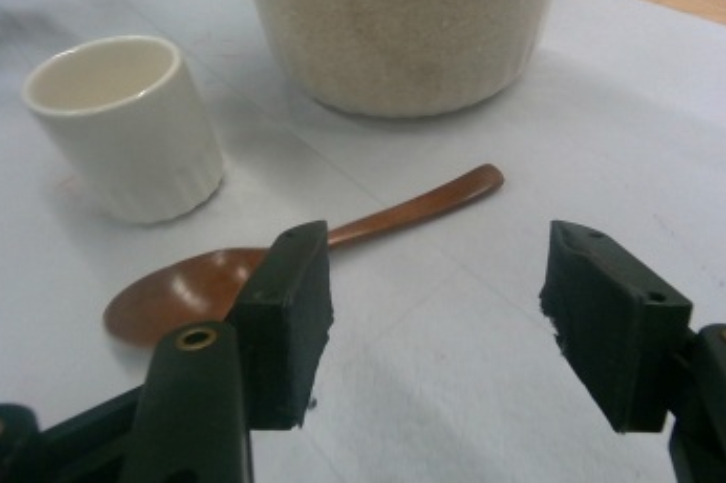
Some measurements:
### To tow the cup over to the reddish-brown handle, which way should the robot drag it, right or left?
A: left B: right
B: right

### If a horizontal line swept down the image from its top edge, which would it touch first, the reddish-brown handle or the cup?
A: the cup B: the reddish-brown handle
A: the cup

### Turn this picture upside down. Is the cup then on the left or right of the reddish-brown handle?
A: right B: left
A: right

